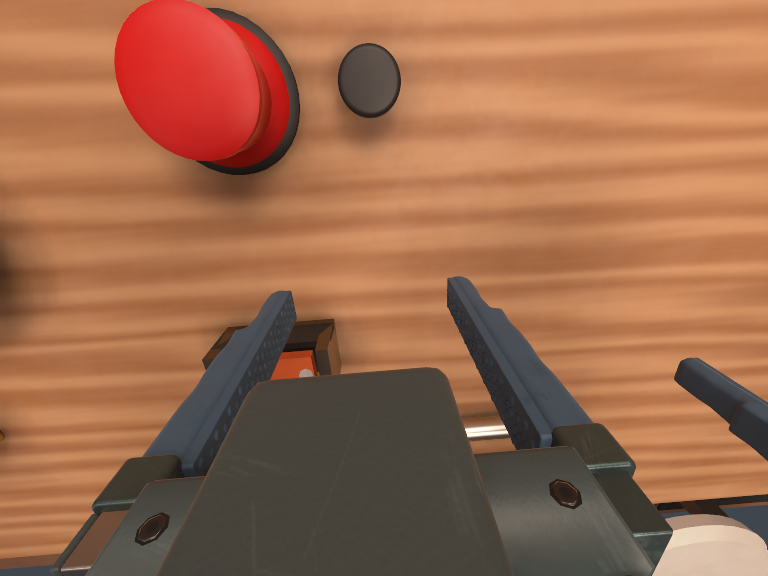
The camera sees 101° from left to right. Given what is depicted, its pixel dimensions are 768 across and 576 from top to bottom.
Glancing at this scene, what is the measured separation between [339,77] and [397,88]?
4.0cm

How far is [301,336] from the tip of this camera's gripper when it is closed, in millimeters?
155

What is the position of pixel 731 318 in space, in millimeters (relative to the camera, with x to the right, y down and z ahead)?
(379, 33, 345)

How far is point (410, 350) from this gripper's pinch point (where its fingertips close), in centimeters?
19.3

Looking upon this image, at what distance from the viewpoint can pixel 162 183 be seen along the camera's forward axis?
26.8 cm

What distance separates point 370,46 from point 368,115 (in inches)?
1.58

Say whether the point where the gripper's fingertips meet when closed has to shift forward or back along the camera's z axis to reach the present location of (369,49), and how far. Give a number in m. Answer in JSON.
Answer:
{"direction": "forward", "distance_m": 0.041}

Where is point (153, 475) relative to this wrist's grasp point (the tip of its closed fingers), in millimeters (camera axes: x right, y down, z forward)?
(-43, 35, -100)

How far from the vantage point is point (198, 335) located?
0.330m

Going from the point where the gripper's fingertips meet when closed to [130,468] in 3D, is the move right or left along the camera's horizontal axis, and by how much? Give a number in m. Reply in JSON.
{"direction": "left", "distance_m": 0.049}

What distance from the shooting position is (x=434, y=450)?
0.036 m

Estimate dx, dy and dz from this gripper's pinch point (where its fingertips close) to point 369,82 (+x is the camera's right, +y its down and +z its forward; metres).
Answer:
(-0.003, -0.146, 0.049)

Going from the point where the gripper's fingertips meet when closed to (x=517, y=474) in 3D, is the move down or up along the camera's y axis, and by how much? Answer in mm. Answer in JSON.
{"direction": "down", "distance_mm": 27}

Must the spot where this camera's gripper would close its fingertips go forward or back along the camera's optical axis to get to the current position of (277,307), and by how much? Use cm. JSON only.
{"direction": "back", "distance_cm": 2.2}

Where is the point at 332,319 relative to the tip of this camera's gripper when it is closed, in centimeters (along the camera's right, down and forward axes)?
(-4.6, 2.7, 15.7)

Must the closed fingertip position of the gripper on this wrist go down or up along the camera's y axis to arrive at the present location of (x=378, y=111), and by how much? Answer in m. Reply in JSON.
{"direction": "up", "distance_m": 0.131}

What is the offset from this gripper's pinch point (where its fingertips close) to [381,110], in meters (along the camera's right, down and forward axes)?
(0.005, -0.131, 0.056)

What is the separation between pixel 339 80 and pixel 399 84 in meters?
0.041

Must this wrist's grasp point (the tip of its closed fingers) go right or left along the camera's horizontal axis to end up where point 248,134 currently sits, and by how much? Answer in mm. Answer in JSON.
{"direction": "left", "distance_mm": 80}

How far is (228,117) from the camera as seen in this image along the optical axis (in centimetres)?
19.6
